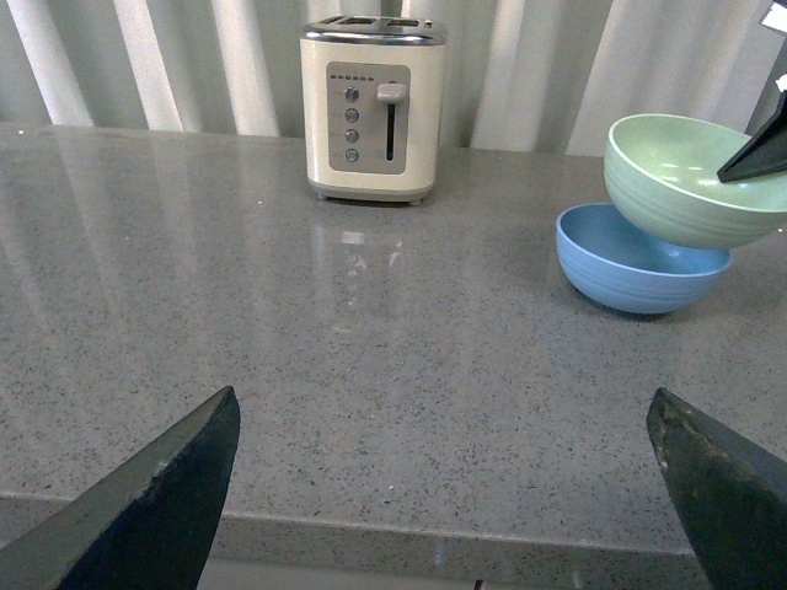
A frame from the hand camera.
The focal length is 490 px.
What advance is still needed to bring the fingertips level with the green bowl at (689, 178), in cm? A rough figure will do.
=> 33 cm
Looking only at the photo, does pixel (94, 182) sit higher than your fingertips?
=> yes
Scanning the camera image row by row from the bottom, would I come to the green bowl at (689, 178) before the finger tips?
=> no
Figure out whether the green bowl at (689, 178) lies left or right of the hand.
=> right
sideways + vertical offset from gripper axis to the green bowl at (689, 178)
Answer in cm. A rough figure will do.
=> right 24 cm; down 5 cm
